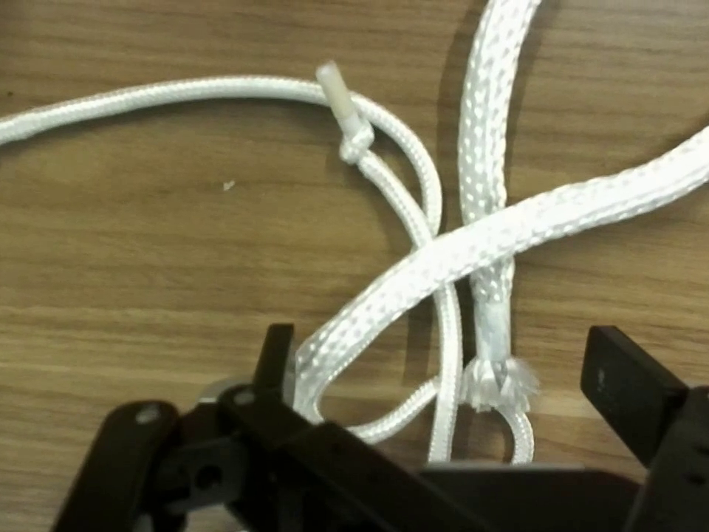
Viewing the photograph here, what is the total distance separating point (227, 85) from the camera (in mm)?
163

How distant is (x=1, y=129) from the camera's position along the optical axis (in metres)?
0.164

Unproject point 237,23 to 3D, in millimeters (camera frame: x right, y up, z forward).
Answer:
(-35, 73, 162)

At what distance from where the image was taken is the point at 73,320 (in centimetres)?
18.8

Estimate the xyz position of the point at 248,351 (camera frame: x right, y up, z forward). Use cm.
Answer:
(-3.8, -3.1, 19.4)

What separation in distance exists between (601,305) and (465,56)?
99 millimetres

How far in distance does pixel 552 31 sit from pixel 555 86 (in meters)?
0.016

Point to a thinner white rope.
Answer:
(173, 93)

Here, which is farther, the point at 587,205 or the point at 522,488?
the point at 587,205

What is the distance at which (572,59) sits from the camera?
16.9 centimetres

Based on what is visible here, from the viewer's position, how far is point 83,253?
18.1 centimetres

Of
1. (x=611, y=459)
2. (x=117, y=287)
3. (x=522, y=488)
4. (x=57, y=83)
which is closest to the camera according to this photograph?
(x=522, y=488)

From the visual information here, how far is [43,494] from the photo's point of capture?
0.208 metres

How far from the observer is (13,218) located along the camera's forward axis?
0.580 feet

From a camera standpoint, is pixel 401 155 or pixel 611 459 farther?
pixel 611 459

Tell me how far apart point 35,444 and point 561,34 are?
0.232m

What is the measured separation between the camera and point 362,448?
0.298 feet

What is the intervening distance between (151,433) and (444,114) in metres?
0.126
